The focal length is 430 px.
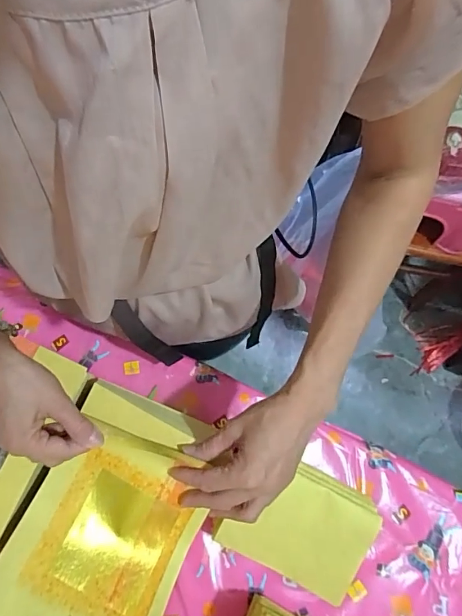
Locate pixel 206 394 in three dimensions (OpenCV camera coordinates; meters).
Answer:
(-0.036, 0.118, 0.585)

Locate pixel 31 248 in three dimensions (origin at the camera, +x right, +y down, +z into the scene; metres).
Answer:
(-0.151, -0.045, 0.311)

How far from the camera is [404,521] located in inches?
22.16

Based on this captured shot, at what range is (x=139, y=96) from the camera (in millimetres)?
196

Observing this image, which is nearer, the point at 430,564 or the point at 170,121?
the point at 170,121

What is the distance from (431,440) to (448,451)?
52 millimetres

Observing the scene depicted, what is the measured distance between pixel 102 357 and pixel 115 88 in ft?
1.455

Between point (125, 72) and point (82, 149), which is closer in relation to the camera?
point (125, 72)

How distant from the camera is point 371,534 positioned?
1.643ft

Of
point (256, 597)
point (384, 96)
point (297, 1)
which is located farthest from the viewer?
point (256, 597)

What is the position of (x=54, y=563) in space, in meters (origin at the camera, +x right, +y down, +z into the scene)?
(-0.170, 0.244, 0.394)

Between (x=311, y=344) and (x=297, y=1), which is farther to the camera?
(x=311, y=344)

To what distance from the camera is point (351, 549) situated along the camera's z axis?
0.498m

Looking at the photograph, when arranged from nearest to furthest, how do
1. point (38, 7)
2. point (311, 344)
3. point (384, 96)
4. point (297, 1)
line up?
1. point (38, 7)
2. point (297, 1)
3. point (384, 96)
4. point (311, 344)

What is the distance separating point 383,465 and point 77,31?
577 mm

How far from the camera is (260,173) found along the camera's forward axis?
11.73 inches

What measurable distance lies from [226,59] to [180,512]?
391 millimetres

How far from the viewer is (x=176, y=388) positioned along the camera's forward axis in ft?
1.916

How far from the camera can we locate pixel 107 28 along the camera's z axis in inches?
6.91

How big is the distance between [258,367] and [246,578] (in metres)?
0.823

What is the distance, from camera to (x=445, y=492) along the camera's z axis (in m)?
0.576

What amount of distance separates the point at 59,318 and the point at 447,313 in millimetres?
1233

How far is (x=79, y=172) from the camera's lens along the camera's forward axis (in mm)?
222
